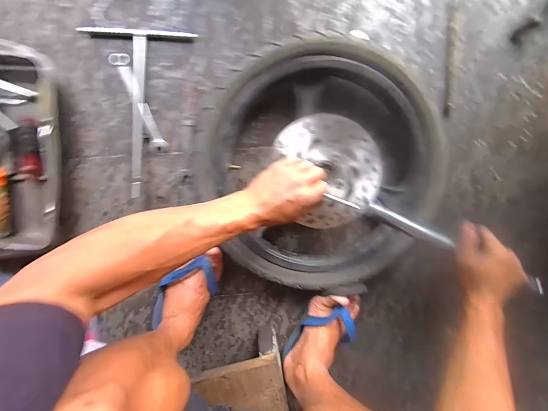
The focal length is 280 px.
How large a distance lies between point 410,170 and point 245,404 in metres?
0.520

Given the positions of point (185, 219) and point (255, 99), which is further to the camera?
point (255, 99)

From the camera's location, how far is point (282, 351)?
60.6cm

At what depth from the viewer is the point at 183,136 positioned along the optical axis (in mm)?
548

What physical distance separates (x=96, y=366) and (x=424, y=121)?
0.535 meters

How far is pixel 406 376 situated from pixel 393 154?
0.486 metres

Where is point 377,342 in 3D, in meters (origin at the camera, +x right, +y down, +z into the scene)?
(0.227, 0.301, 0.620)

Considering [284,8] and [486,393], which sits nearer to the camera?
[486,393]

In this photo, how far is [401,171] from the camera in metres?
0.522

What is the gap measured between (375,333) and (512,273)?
29.3 cm

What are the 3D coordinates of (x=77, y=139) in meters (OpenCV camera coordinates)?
(-0.375, -0.126, 0.540)

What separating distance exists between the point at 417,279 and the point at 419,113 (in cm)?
33.0

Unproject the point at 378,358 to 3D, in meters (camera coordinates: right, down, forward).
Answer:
(0.231, 0.339, 0.625)

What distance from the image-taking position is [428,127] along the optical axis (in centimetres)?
46.8

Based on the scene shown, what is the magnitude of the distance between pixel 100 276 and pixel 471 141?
2.138 feet

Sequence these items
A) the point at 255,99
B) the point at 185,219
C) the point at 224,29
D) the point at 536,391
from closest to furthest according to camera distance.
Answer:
1. the point at 185,219
2. the point at 255,99
3. the point at 224,29
4. the point at 536,391

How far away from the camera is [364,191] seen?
0.475m

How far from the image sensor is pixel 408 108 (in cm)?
46.4

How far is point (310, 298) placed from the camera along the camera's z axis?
0.570 m

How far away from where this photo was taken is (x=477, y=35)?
0.542 metres

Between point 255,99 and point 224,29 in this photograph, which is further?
point 224,29

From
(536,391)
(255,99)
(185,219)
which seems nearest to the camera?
(185,219)

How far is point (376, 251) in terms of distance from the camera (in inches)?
20.61
